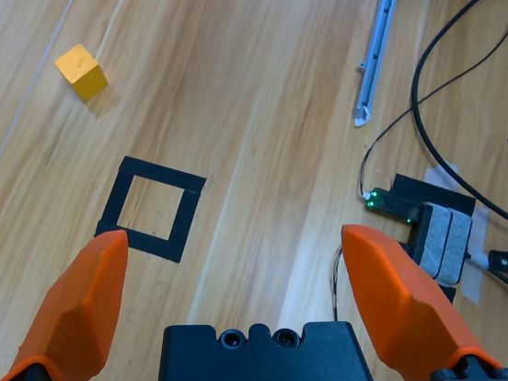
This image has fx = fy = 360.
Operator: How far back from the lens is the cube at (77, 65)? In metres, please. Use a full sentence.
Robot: Seen from the camera, the cube at (77, 65) lies at a depth of 0.418m.
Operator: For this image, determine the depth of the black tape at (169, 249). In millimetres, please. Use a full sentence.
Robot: From the lens, the black tape at (169, 249) is about 400mm away.
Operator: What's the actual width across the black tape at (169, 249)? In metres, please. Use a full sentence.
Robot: The estimated width of the black tape at (169, 249) is 0.101m.
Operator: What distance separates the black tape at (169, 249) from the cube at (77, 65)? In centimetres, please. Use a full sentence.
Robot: As the crow flies, the black tape at (169, 249) to the cube at (77, 65) is 24.0cm.
